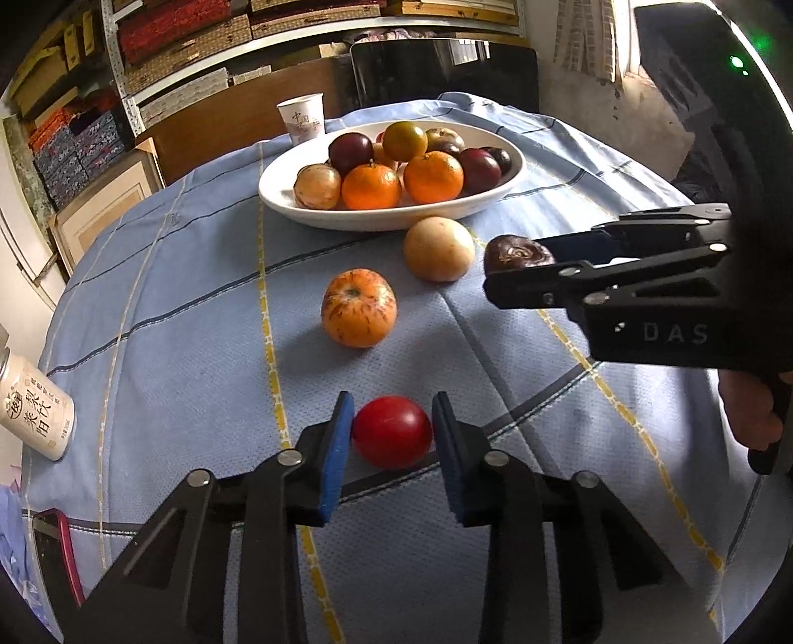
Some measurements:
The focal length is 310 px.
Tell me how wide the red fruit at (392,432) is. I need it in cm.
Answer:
3.0cm
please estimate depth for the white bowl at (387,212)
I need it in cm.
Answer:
18.3cm
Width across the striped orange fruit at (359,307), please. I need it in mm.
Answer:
38mm
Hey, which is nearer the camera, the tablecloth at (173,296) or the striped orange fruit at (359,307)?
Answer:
the striped orange fruit
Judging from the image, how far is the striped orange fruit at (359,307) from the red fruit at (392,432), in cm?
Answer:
6.3cm
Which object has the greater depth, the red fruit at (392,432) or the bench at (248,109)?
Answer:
the bench
